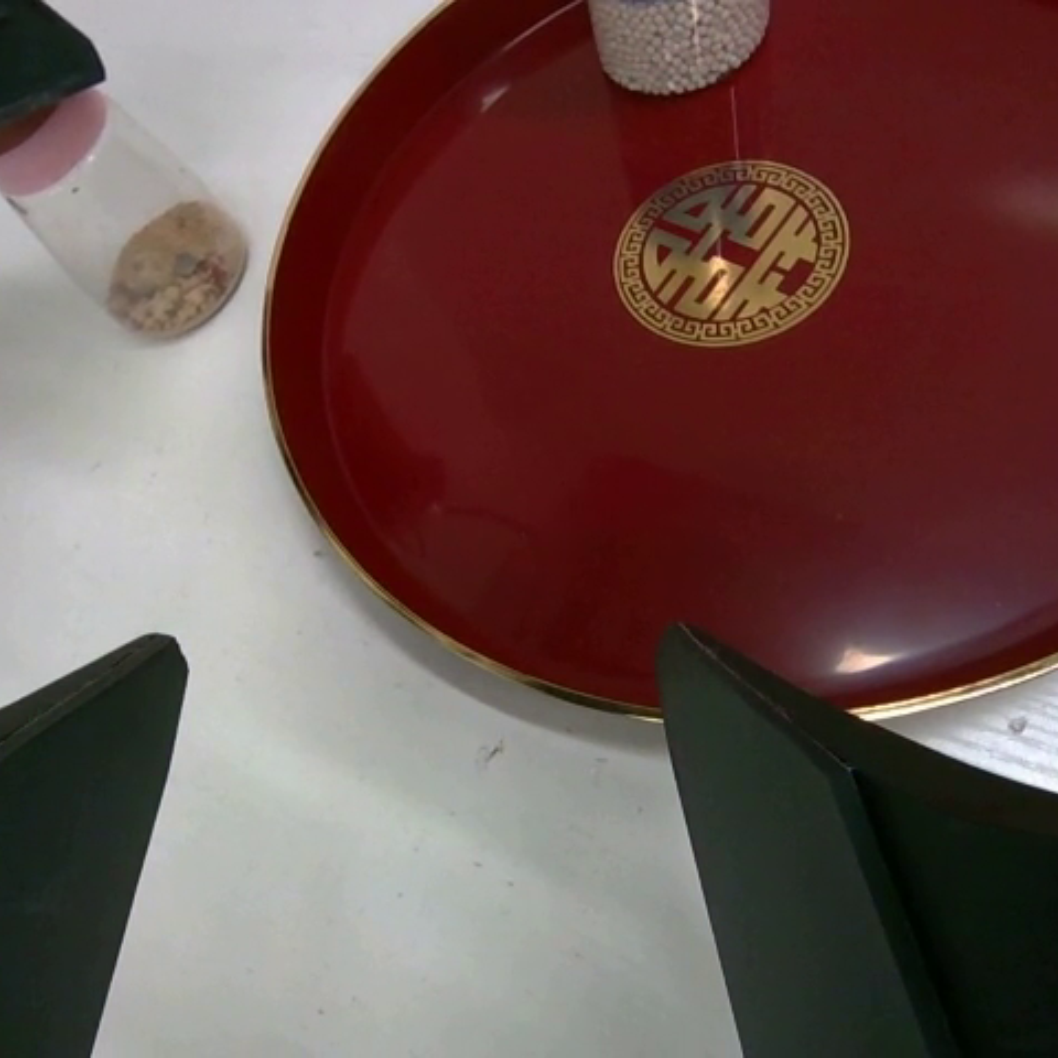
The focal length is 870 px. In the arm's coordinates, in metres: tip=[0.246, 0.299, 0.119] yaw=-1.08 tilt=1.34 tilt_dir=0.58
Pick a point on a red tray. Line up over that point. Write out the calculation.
Red tray: pixel (827, 430)
Spot straight below the gripper: (558, 758)
Error right in the image ≈ 0.082 m
Error up in the image ≈ 0.082 m
Image right, in the arm's axes = (cos(yaw), sin(yaw)) = (cos(-1.08), sin(-1.08)) = (0.471, -0.882)
Image up, in the arm's axes = (-sin(yaw), cos(yaw)) = (0.882, 0.471)
Move = error right · image right + error up · image up = 0.082 · (0.471, -0.882) + 0.082 · (0.882, 0.471) = (0.111, -0.034) m
New position = tip + move = (0.246, 0.299) + (0.111, -0.034) = (0.357, 0.265) m
Length of the move = √(0.111² + (-0.034)²) = 0.116 m
Lined up to begin with (within 0.02 m)? 0.116 ≥ 0.02, so no
